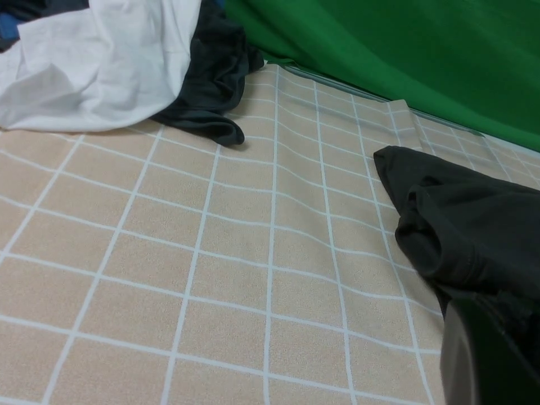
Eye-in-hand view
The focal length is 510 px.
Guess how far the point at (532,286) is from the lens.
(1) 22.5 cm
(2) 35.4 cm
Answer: 2
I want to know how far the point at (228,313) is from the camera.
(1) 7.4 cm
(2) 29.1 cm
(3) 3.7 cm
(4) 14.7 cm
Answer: 2
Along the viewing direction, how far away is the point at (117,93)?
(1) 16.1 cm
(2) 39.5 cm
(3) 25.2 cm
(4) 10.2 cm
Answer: 2
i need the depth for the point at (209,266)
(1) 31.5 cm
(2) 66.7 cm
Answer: 1
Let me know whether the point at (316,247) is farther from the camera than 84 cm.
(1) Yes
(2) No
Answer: 2
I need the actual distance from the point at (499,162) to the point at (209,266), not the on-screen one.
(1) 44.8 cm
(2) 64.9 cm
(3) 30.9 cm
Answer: 1
